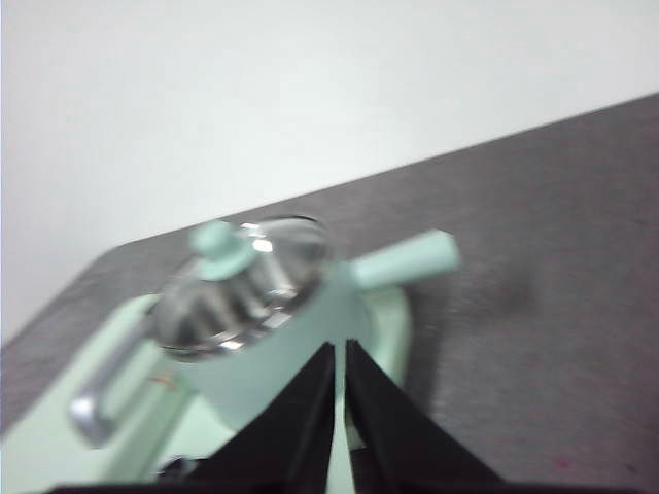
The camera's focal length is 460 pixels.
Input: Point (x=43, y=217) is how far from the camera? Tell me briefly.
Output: It's 1082 mm away.
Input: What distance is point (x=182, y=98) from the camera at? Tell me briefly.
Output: 813 mm, roughly.
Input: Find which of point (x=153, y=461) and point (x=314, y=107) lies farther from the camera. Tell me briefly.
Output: Point (x=314, y=107) is more distant.
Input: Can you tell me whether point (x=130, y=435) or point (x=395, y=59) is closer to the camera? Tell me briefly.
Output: That would be point (x=130, y=435).
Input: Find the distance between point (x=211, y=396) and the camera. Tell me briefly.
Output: About 333 mm.
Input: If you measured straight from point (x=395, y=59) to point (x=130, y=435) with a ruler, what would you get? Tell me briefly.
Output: About 588 mm apart.
